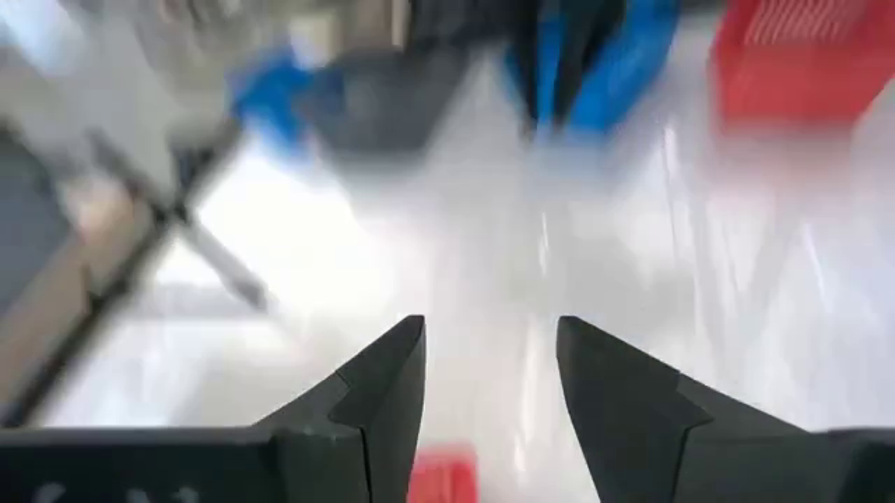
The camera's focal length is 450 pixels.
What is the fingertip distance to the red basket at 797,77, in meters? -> My estimate: 0.354 m.
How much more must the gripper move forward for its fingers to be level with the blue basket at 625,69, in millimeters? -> 302 mm.
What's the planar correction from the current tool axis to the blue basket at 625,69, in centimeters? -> You'd move 13.1 cm to the right and 7.3 cm up.
